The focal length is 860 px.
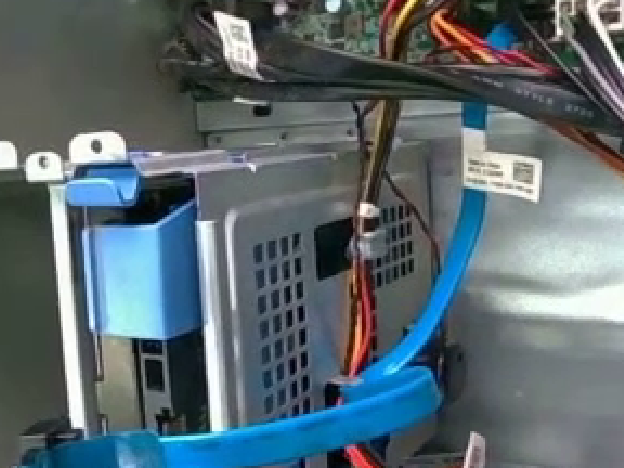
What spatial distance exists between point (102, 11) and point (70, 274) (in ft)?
0.426

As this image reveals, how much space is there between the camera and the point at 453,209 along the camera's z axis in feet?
1.049

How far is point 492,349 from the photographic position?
1.055 ft

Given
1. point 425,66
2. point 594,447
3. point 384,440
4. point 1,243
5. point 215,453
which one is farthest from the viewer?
point 594,447

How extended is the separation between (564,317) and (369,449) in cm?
8.6

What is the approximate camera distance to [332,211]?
0.824 feet

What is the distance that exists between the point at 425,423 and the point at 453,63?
13.9cm

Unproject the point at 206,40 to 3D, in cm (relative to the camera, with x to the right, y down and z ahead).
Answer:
(-3.3, -6.0, 26.5)

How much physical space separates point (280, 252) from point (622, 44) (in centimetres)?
12.8

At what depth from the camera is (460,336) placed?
326mm

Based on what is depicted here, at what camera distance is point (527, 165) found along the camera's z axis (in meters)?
0.248

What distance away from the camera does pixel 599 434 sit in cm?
30.9

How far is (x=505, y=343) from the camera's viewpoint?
0.319 metres

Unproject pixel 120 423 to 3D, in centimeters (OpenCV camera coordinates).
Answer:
(-4.7, 4.7, 20.9)

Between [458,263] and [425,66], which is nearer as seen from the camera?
[425,66]

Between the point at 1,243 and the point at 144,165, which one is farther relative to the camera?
the point at 1,243

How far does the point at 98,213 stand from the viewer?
0.661 ft

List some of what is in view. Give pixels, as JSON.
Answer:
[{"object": "blue wire", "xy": [245, 438]}]
